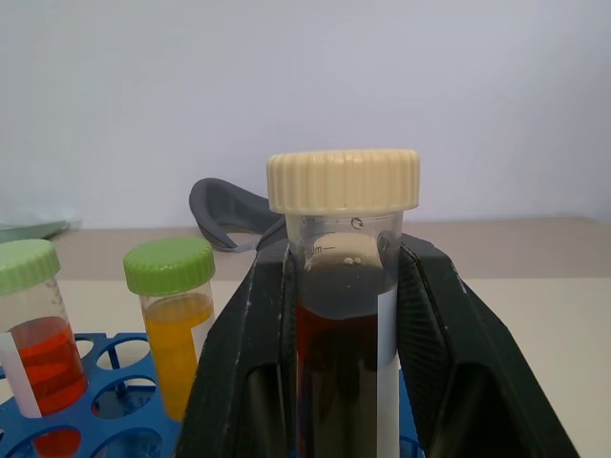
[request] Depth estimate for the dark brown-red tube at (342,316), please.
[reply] ~7.8 cm
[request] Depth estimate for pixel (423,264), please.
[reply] ~7.4 cm
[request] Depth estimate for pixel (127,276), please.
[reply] ~15.2 cm
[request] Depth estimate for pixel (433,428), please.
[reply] ~6.4 cm
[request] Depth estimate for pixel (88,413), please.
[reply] ~16.6 cm
